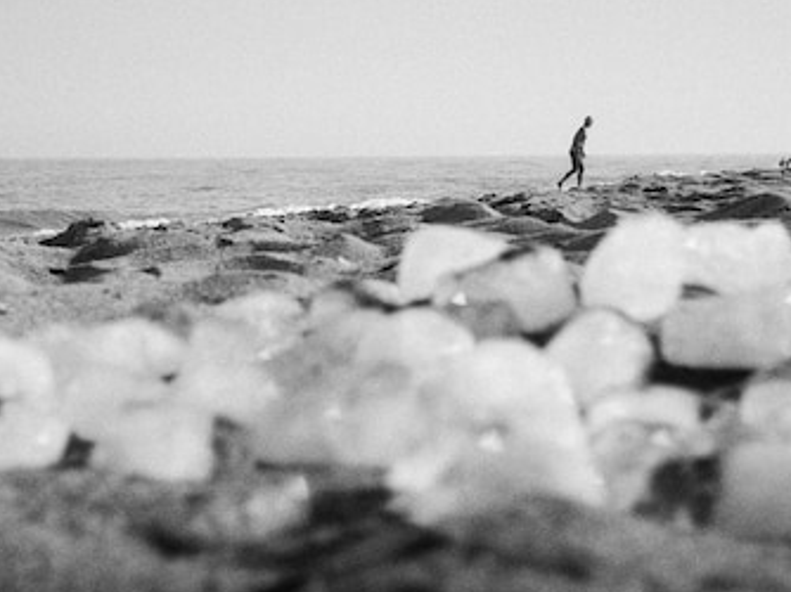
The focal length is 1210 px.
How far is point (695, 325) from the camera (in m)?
0.30
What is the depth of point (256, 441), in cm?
26.1
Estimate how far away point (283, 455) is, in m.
0.26
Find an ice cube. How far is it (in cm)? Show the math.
Position in the image: (496, 439)
Endpoints: (396, 493), (574, 396)
Apparent size = sqrt((574 - 396)^2 + (493 - 396)^2) = 203 px
True size: about 4.0 cm
Depth = focal length * true size / apparent size = 1210 * 4.0 / 203 = 23.8 cm
